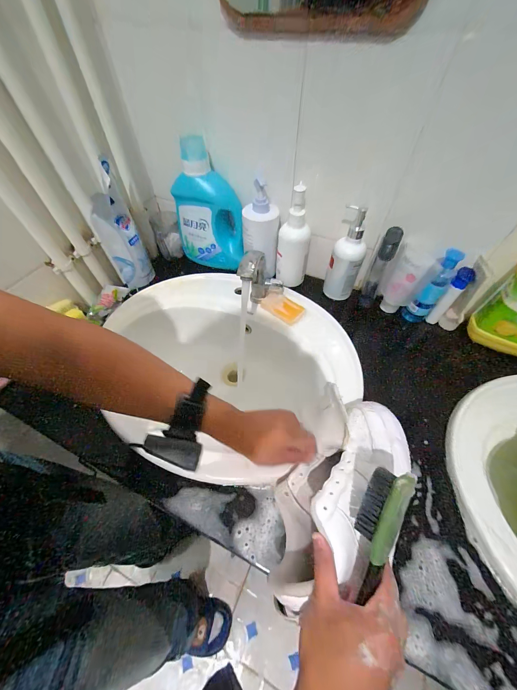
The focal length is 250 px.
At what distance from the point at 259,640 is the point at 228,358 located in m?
0.927

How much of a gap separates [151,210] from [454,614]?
0.901 m

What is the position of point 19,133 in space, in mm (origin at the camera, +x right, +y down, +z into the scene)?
(-405, -359, 429)

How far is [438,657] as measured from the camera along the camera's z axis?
285 millimetres

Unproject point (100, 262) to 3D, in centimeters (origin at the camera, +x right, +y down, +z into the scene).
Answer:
(-38.0, -20.0, 61.0)

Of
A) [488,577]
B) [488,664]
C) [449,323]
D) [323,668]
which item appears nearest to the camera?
[323,668]

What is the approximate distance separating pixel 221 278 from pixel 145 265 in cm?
18.5

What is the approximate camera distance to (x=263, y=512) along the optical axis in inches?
14.39

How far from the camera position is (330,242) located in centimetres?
56.6

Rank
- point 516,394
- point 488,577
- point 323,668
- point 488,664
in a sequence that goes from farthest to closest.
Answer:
point 516,394 > point 488,577 > point 488,664 > point 323,668

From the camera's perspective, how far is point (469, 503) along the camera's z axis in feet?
1.213

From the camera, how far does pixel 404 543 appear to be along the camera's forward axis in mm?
344

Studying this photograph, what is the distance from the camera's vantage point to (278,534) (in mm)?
354

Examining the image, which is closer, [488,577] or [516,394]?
[488,577]

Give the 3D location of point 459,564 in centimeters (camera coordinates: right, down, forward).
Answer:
(26.2, 28.7, 33.0)

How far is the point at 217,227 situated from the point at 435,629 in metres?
0.747

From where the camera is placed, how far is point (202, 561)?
899mm

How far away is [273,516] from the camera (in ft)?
1.187

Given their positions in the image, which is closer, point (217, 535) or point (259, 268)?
point (217, 535)

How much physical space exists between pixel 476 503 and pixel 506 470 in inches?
6.01

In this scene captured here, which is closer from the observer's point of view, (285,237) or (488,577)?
(488,577)

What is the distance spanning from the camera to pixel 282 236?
0.549 metres

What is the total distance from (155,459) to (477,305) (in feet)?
2.132
